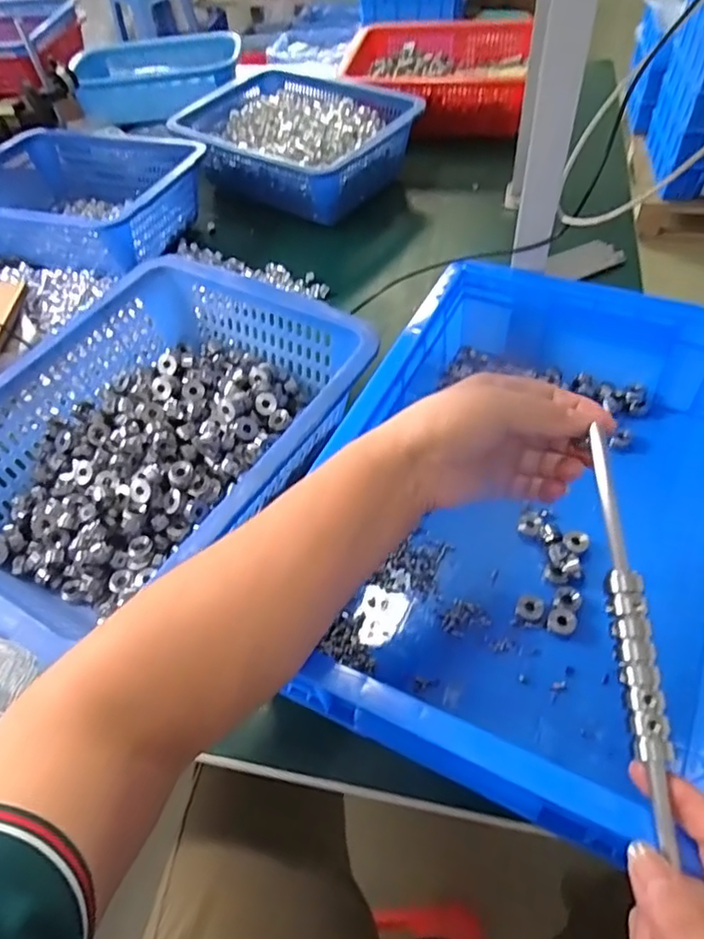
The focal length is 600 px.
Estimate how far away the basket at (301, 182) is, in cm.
86.8
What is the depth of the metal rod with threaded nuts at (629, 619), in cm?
30.3
